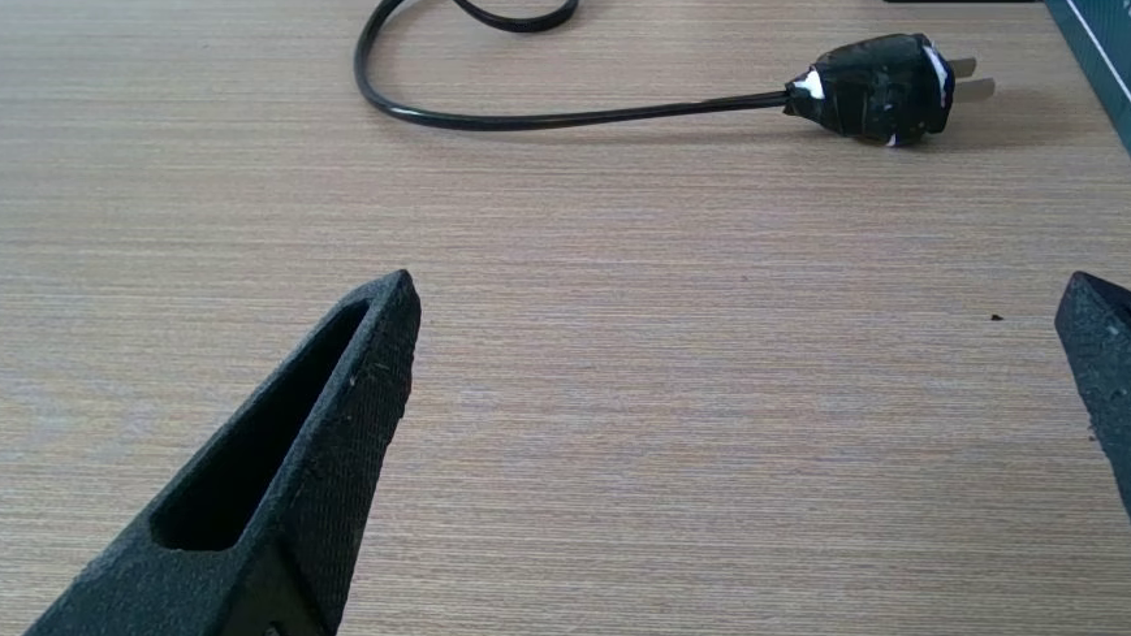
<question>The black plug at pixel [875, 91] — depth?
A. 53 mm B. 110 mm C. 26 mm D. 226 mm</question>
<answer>D. 226 mm</answer>
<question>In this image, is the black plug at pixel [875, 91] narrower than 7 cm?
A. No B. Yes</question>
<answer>B. Yes</answer>
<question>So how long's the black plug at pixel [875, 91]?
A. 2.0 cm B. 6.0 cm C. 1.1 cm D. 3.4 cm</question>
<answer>B. 6.0 cm</answer>
